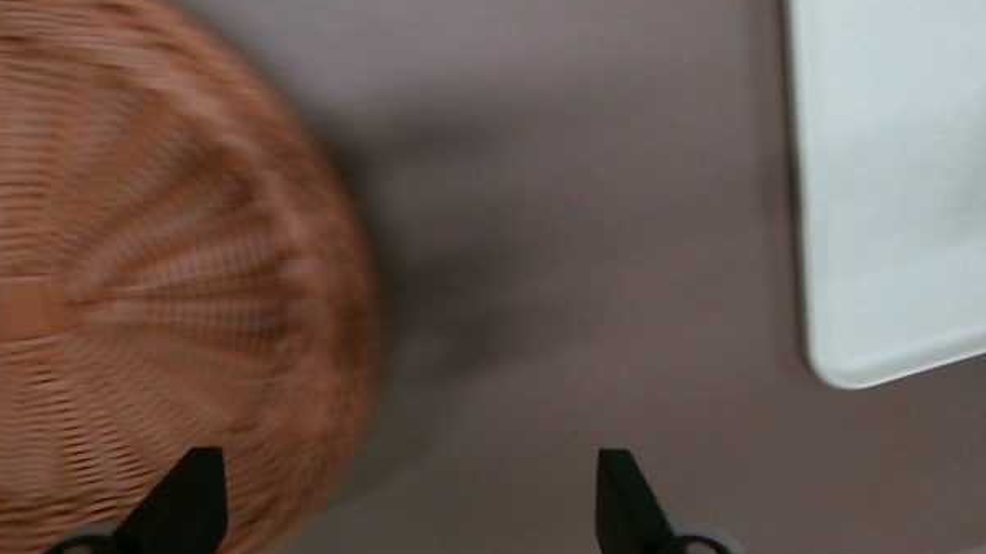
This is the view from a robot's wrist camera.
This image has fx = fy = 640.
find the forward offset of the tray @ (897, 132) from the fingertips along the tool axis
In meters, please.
0.164
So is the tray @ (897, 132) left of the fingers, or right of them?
right
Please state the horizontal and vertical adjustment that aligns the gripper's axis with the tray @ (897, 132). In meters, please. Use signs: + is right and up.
[0.227, 0.087]
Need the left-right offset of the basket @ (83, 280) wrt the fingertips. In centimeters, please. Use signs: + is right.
-15.4
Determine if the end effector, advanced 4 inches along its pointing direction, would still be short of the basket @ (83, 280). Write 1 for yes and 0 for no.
1
